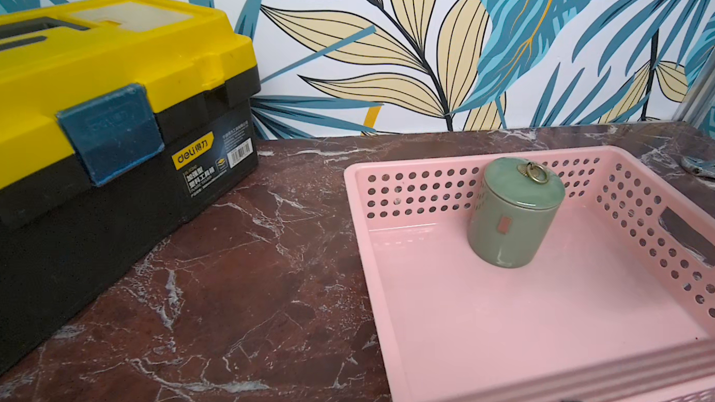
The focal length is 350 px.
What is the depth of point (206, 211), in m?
0.413
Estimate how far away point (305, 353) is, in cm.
29.5
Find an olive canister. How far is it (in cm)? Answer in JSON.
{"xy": [522, 194], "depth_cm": 32.9}
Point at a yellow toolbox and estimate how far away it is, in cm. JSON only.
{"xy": [74, 116], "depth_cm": 24.6}
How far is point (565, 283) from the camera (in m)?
0.370
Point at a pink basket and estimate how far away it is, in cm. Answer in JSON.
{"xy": [646, 321], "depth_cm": 34.3}
